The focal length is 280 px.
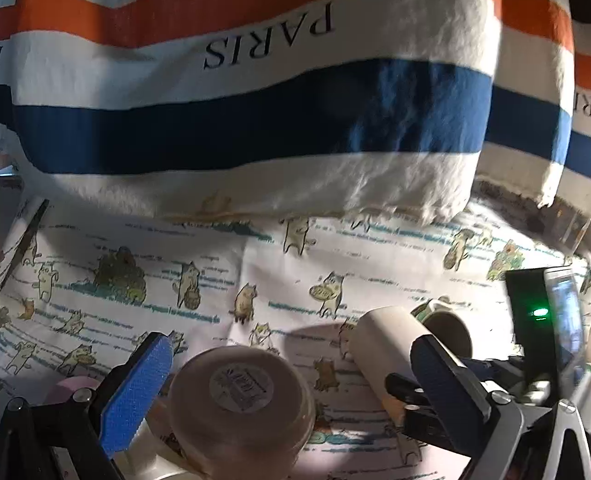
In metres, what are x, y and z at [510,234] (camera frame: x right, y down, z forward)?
(0.300, -0.012, 0.312)

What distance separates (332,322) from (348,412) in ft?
0.363

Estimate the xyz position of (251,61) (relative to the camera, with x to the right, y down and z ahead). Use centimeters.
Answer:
(-3.6, -14.9, 19.9)

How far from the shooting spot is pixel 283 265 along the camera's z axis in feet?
0.984

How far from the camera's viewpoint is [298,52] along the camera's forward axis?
17.7 cm

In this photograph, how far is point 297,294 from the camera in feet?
0.998

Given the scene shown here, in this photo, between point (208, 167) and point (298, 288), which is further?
point (298, 288)

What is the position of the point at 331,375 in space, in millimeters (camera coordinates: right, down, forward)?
(37, 135, 259)

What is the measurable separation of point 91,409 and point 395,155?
0.196 meters

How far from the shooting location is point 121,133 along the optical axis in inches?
7.97

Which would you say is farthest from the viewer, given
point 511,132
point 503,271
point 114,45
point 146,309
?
point 503,271

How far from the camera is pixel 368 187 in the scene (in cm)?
18.1

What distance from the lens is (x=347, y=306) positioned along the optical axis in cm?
31.3

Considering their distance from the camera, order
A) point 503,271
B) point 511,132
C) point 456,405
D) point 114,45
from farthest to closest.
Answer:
point 503,271 > point 511,132 > point 114,45 > point 456,405

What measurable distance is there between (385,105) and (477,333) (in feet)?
0.751

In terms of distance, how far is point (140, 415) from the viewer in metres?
0.073

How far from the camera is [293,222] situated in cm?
29.1

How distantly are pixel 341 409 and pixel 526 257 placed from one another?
0.333 meters

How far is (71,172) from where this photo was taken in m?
0.188

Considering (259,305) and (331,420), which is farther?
(259,305)

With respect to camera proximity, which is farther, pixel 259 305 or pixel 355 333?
pixel 259 305

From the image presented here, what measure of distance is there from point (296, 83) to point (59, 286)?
1.170 feet

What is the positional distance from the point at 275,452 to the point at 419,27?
0.263m
